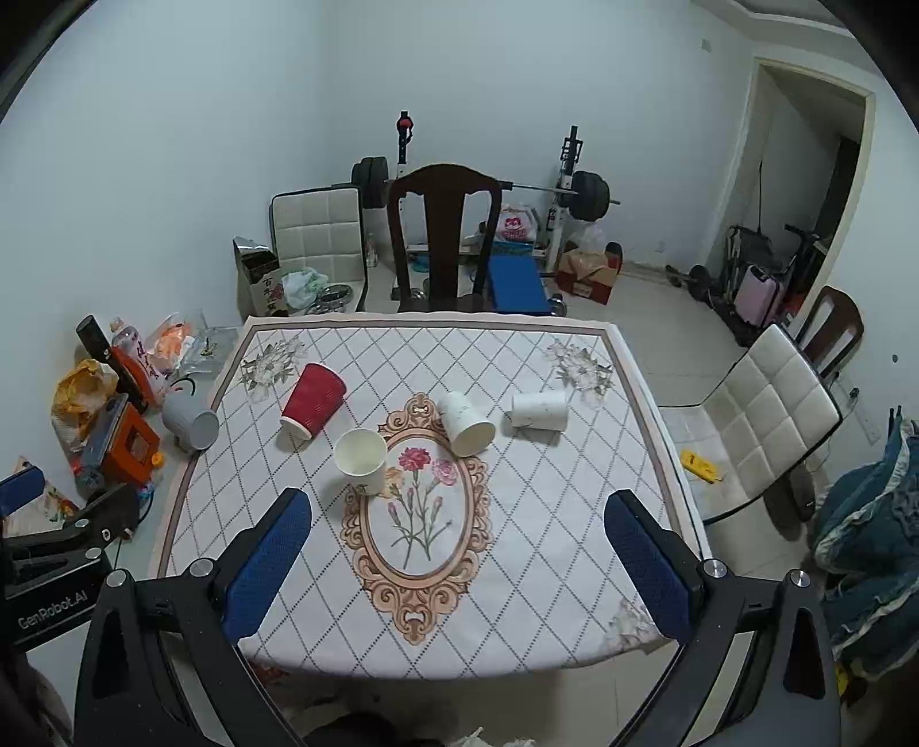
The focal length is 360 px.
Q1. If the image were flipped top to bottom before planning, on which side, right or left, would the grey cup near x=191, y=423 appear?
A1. Left

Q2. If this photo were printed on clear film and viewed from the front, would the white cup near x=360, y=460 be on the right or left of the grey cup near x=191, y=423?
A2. Right

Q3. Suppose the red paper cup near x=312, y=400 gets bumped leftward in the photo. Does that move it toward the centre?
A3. No

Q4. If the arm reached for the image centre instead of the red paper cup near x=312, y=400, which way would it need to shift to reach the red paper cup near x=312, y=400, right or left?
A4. Left

